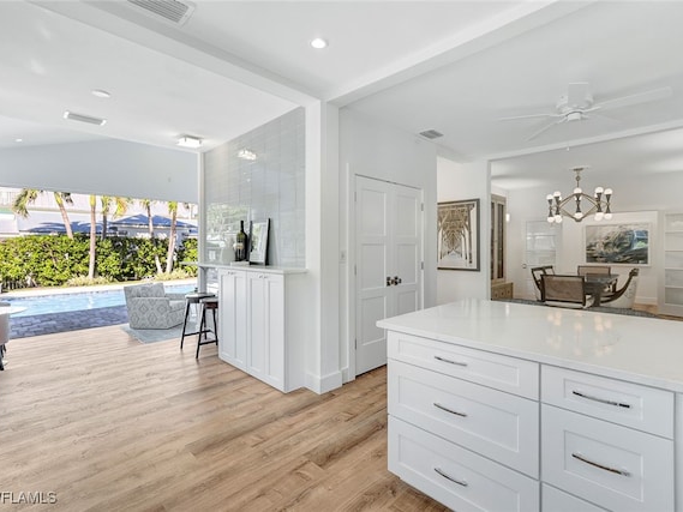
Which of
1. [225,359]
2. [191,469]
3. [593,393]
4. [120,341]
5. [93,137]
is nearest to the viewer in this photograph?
[593,393]

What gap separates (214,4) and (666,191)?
8.70 meters

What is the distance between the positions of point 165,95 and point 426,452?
144 inches

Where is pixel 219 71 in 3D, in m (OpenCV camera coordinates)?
(-0.92, -1.40, 2.64)

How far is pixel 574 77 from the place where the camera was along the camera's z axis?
275cm

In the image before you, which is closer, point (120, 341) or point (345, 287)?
point (345, 287)

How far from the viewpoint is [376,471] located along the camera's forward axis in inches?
79.3

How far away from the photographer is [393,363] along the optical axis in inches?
72.8

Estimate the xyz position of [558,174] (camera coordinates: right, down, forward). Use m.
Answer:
(4.33, -1.62, 6.60)

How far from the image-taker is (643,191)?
6931 mm

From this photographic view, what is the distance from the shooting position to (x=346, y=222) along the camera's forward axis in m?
3.39

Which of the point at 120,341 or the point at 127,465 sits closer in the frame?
the point at 127,465

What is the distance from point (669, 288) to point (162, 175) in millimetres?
10609

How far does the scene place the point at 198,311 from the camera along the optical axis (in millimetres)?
5691

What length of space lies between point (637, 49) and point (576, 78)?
1.45 feet

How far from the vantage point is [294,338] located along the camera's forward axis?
323cm

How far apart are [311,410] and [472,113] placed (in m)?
3.31

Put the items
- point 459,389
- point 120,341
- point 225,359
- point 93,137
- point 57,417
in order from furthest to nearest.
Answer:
point 93,137
point 120,341
point 225,359
point 57,417
point 459,389

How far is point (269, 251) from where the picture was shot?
393 centimetres

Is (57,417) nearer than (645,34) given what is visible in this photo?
No

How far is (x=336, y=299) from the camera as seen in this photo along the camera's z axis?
10.9ft

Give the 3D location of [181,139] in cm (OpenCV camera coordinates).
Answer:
(-209, -153, 462)

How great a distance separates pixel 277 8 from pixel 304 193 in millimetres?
1612
